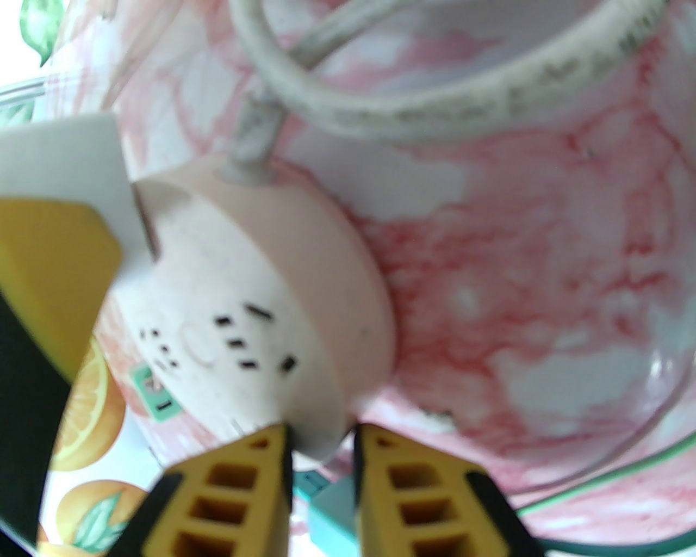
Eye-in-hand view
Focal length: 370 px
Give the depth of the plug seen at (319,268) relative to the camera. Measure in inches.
2.9 inches.

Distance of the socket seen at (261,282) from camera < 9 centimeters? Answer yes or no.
Yes.

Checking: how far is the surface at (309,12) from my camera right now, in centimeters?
7.8 centimeters.

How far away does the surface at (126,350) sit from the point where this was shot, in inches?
12.9 inches.

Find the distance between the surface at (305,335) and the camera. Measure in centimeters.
7.1 centimeters.

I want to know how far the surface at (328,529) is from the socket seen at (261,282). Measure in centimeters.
10.1 centimeters.

